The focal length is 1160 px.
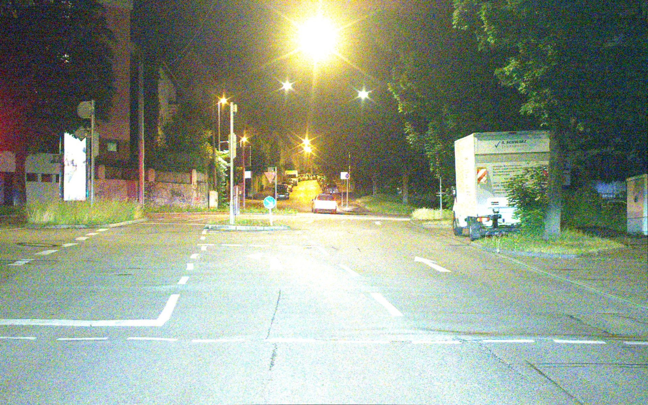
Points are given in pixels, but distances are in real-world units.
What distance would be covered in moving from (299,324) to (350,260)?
37.1 ft

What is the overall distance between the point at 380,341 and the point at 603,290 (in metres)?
7.18

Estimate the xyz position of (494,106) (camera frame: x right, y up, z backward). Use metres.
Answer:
(6.34, 3.36, -42.44)

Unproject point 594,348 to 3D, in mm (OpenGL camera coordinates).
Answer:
(2641, -1448, -11207)

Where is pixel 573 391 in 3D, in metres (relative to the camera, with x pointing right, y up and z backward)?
(1.92, -1.46, -8.81)

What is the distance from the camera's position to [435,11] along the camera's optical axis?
4237cm

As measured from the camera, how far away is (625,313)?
14683mm

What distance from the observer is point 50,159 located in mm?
63410

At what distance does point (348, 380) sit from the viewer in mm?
9242

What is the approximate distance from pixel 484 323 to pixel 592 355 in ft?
8.46

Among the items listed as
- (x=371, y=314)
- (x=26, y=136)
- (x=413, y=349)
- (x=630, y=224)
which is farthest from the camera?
(x=26, y=136)

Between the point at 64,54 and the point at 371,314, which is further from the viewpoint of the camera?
the point at 64,54

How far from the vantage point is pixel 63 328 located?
1243 centimetres

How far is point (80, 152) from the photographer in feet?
187

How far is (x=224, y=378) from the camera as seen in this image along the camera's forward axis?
9305mm

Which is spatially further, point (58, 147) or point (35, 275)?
point (58, 147)

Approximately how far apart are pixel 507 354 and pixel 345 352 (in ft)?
5.02

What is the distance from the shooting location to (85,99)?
160 feet

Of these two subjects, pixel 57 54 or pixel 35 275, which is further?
pixel 57 54

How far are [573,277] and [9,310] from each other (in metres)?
10.1

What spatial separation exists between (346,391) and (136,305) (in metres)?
6.55

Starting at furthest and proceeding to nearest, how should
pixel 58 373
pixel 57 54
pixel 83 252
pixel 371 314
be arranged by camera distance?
pixel 57 54, pixel 83 252, pixel 371 314, pixel 58 373

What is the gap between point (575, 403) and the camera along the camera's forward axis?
8.37 metres
